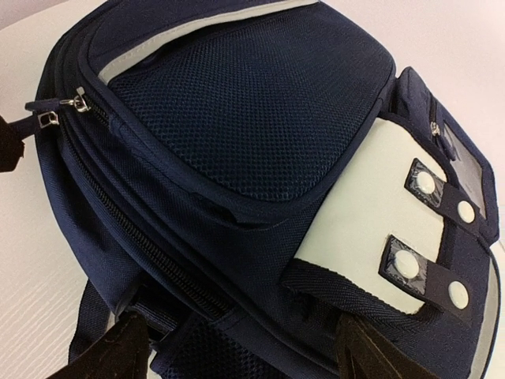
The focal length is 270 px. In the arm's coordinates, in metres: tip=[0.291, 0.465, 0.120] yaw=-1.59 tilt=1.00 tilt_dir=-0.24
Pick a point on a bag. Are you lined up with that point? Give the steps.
Bag: at (262, 193)
Where the gripper would land if it went straight down: (244, 326)
Error right in the image ≈ -0.003 m
Error up in the image ≈ 0.046 m
Image right, in the arm's axes = (cos(yaw), sin(yaw)) = (cos(-1.59), sin(-1.59)) = (-0.019, -1.000)
Image up, in the arm's axes = (-sin(yaw), cos(yaw)) = (1.000, -0.019)
Move = error right * image right + error up * image up = -0.003 * (-0.019, -1.000) + 0.046 * (1.000, -0.019) = (0.046, 0.002) m
Target = tip + move = (0.291, 0.465) + (0.046, 0.002) = (0.337, 0.467) m
Distance to move = sqrt(0.046^2 + 0.002^2) = 0.046 m
Lined up (within 0.02 m)? 0.046 >= 0.02, so no
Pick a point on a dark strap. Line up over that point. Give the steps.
Dark strap: at (93, 309)
Where the gripper would land if it went straight down: (244, 326)
Error right in the image ≈ -0.085 m
Error up in the image ≈ 0.002 m
Image right, in the arm's axes = (cos(yaw), sin(yaw)) = (cos(-1.59), sin(-1.59)) = (-0.019, -1.000)
Image up, in the arm's axes = (-sin(yaw), cos(yaw)) = (1.000, -0.019)
Move = error right * image right + error up * image up = -0.085 * (-0.019, -1.000) + 0.002 * (1.000, -0.019) = (0.004, 0.085) m
Target = tip + move = (0.291, 0.465) + (0.004, 0.085) = (0.295, 0.550) m
Distance to move = sqrt(0.004^2 + 0.085^2) = 0.085 m
Already lined up (within 0.02 m)? 0.085 >= 0.02, so no
